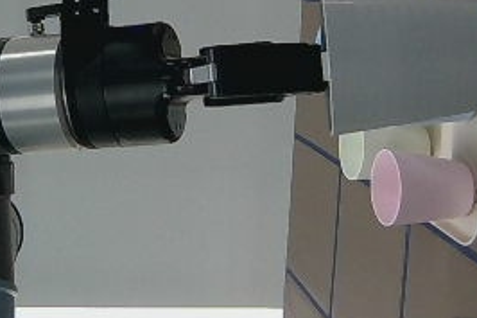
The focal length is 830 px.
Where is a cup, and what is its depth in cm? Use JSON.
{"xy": [416, 187], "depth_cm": 81.1}
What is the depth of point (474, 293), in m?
0.830
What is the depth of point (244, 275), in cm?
212.6
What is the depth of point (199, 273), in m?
2.122
